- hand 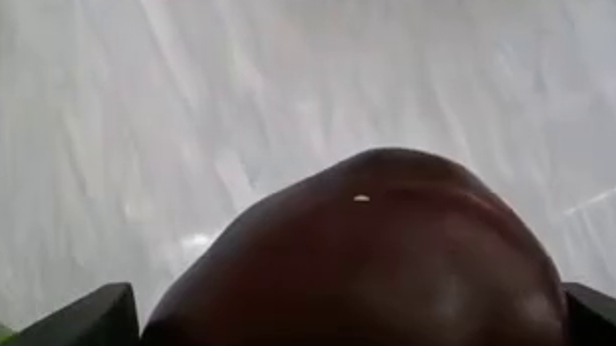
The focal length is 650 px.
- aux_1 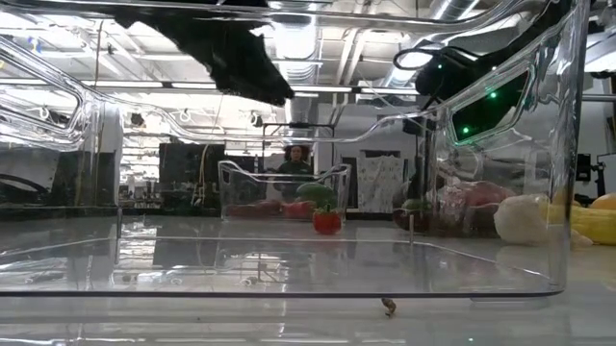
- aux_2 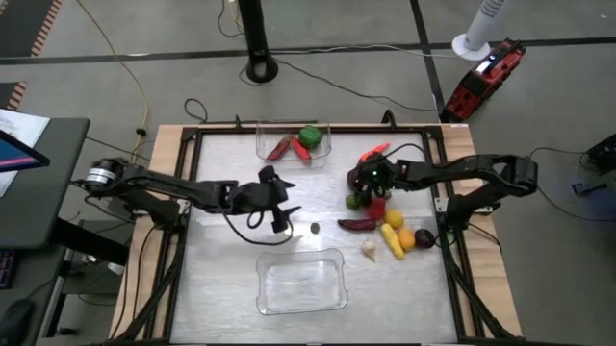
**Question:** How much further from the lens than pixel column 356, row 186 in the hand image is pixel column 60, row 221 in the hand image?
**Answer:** 4.4 cm

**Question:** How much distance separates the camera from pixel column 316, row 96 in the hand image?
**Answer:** 16.8 cm

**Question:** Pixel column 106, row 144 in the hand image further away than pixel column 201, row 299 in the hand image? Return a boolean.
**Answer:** true

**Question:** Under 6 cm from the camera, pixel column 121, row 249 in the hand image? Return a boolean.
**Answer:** false

